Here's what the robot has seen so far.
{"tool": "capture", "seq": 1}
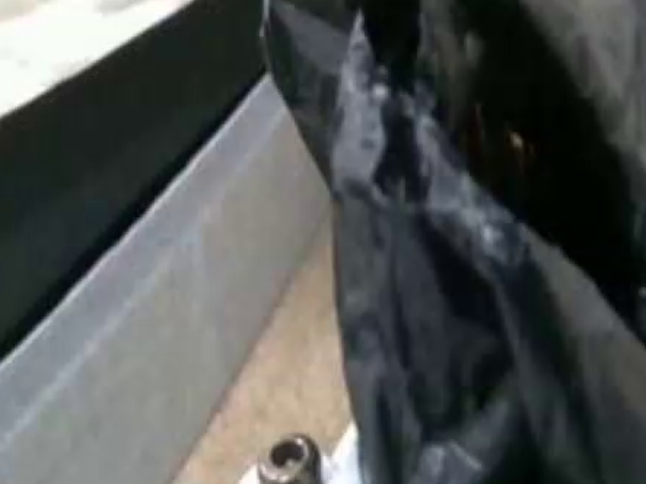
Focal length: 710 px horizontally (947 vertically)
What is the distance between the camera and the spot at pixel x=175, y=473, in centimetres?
Roughly 69.6 centimetres.

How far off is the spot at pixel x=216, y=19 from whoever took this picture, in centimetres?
Roughly 71.7 centimetres.

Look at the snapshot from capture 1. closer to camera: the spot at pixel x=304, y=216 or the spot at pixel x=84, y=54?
Closer: the spot at pixel x=84, y=54

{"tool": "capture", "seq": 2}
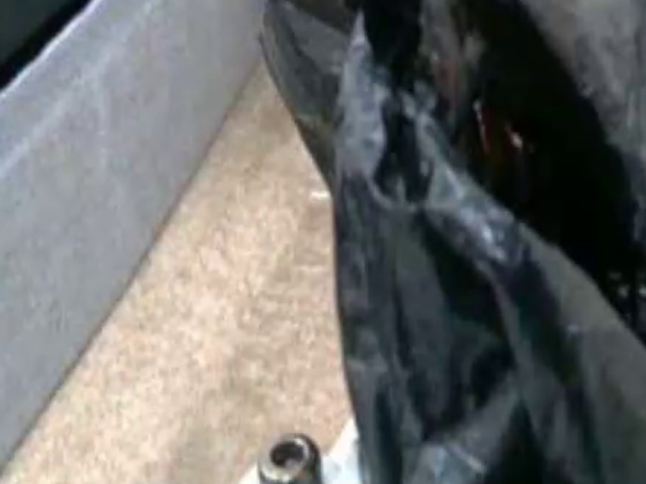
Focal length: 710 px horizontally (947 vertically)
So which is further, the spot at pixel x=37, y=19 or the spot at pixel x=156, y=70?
The spot at pixel x=156, y=70 is deeper.

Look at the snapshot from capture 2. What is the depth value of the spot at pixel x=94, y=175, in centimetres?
Roughly 64.3 centimetres.

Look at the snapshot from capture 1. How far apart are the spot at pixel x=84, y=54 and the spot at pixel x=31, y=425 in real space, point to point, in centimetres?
My estimate is 19.7 centimetres.

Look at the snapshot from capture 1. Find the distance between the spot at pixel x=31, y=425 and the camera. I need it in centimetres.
Approximately 53.5 centimetres.

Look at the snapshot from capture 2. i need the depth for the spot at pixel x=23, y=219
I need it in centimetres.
Estimated at 57.6 centimetres.

